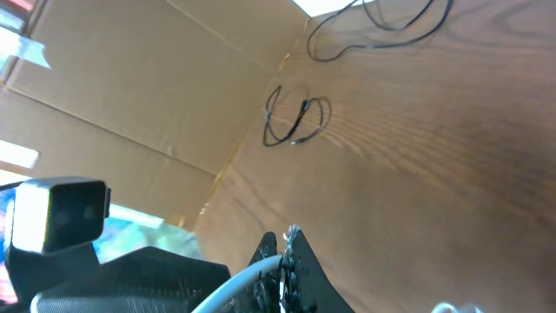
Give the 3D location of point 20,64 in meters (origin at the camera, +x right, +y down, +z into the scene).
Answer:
(-0.607, -0.214, 0.665)

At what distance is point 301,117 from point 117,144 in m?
0.521

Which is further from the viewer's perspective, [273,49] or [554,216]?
[273,49]

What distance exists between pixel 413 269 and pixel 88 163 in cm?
82.1

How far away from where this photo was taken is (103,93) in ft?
2.445

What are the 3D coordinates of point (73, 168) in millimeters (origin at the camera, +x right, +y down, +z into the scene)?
(-553, 36, 765)

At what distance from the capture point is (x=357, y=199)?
0.455 metres

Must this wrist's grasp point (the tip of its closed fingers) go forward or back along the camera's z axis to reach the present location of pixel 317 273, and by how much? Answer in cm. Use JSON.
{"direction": "back", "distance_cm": 3.0}

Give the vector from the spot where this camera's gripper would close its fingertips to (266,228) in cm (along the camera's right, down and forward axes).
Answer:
(-2.0, 12.6, 52.6)

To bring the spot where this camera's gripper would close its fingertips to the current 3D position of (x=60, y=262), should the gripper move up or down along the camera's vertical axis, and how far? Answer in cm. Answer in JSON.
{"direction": "down", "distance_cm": 3.4}

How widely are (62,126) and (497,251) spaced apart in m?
0.918

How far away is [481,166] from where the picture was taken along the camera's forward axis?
1.083 feet

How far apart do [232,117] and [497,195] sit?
2.384 feet

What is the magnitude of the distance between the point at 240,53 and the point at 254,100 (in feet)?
0.494

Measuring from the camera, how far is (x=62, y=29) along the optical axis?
0.676 meters

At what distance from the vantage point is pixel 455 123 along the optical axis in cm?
37.7

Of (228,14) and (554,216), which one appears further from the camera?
(228,14)

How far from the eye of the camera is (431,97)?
42.4cm

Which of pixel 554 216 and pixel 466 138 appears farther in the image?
pixel 466 138

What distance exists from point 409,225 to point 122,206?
2.608 ft

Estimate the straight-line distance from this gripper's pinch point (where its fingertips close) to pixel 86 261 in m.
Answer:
0.163

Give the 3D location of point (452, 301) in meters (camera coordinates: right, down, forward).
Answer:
(0.189, 0.156, 0.299)

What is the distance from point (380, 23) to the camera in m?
0.600

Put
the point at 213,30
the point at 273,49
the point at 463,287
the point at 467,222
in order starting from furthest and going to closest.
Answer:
1. the point at 273,49
2. the point at 213,30
3. the point at 467,222
4. the point at 463,287

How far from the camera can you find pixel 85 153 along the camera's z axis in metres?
0.767

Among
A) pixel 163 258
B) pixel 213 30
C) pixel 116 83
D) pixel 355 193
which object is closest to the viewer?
pixel 163 258

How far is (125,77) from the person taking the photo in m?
0.755
